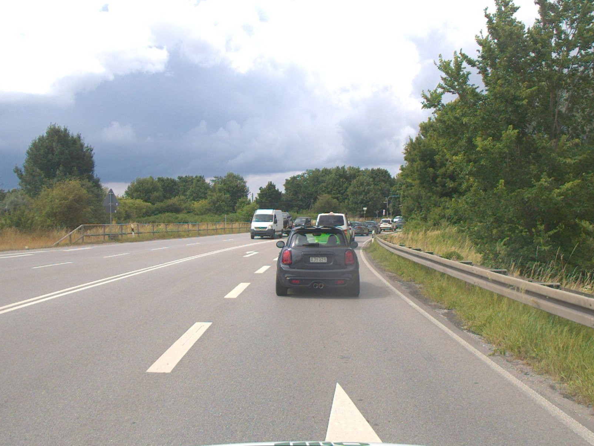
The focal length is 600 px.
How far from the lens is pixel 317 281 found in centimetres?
1158

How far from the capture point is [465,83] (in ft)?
54.8

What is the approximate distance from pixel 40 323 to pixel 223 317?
8.85 ft

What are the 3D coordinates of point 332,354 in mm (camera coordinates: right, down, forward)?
(408, 1452, 6992)

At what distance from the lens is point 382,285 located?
14461 millimetres

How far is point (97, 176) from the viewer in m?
78.9

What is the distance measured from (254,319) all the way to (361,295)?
10.3 feet

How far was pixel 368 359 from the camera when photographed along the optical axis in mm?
6657

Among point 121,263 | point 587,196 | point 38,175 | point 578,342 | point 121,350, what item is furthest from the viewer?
point 38,175

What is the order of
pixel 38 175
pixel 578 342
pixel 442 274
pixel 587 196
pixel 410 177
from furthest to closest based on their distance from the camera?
pixel 38 175 → pixel 410 177 → pixel 587 196 → pixel 442 274 → pixel 578 342

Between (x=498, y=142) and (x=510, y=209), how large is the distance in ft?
6.71

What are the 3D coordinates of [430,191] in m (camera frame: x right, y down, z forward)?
(10.16, -2.27, 45.62)

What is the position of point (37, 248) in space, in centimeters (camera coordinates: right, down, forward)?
(-1334, 124, 3071)

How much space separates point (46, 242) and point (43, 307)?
88.6 ft

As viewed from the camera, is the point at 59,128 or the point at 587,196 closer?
the point at 587,196

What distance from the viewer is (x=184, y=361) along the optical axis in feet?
21.3

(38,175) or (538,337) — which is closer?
(538,337)

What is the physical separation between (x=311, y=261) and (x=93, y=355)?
561 cm

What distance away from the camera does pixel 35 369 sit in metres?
6.10

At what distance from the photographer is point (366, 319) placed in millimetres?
9332

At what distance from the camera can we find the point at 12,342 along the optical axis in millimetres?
7489

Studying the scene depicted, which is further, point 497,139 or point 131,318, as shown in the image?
point 497,139

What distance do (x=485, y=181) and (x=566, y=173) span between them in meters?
2.00
